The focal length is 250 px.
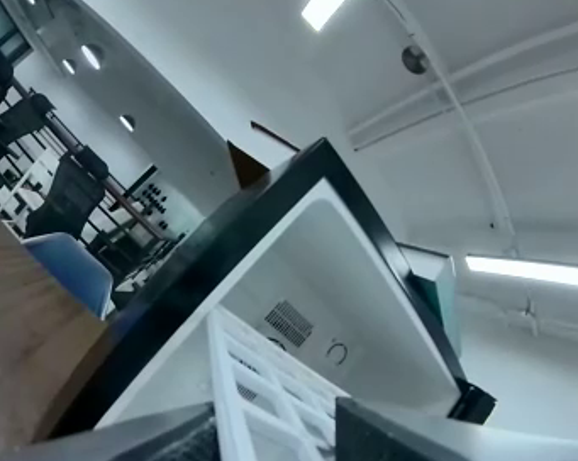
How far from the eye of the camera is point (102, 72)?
3366 millimetres

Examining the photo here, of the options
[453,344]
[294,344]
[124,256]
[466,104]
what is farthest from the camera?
[124,256]

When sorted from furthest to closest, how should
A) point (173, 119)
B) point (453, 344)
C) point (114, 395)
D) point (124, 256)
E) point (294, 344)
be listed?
1. point (173, 119)
2. point (124, 256)
3. point (294, 344)
4. point (453, 344)
5. point (114, 395)

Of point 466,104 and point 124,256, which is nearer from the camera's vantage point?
point 466,104

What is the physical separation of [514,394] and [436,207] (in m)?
2.38

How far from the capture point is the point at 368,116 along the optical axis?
9.358 ft

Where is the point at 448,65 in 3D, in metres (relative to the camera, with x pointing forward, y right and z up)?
(1.837, 1.333, 1.461)

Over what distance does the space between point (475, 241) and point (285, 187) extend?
329.4 cm

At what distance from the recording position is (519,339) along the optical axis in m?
2.26

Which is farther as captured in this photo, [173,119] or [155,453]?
[173,119]

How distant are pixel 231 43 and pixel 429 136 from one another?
7.910ft

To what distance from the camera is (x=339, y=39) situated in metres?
2.36

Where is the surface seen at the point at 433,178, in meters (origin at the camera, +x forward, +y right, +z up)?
(2.733, 1.644, 0.634)

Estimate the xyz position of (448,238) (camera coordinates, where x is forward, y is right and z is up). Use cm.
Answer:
(297.1, 203.6, -4.7)

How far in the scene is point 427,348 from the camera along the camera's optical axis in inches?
9.91

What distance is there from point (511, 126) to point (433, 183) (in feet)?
3.76

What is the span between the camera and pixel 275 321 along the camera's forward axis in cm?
39.1

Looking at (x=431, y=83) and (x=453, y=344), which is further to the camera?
(x=431, y=83)

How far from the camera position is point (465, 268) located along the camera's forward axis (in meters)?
2.86

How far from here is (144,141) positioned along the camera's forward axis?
3.86 m

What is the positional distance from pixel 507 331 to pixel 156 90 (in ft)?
19.39

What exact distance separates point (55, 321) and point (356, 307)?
694 millimetres

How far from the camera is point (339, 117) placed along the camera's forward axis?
3143mm
